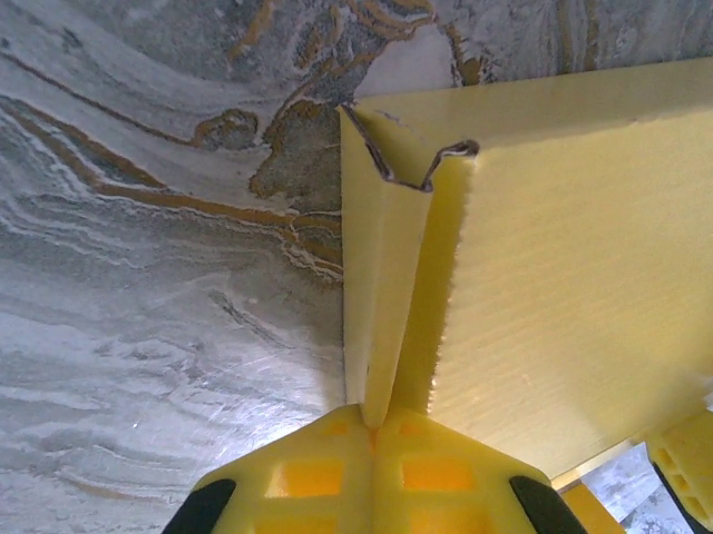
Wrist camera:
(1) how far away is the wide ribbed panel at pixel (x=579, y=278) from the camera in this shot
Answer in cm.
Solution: 9.5
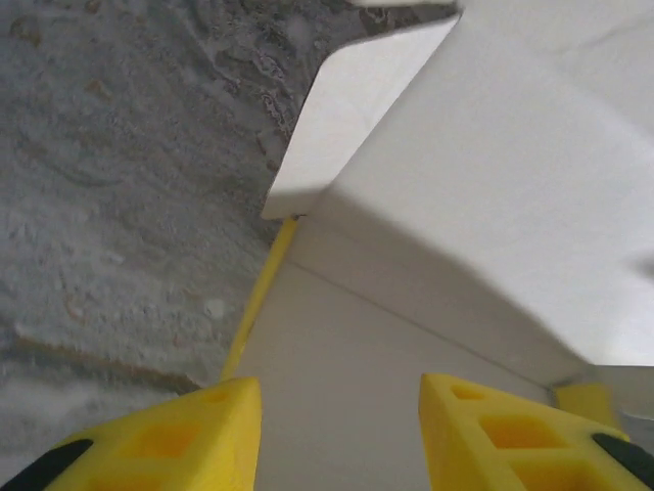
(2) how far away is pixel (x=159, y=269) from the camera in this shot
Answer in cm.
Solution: 19.8
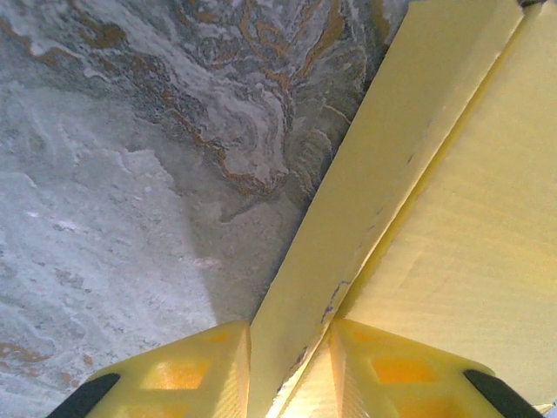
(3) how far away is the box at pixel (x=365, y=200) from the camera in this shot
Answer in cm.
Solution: 8.0
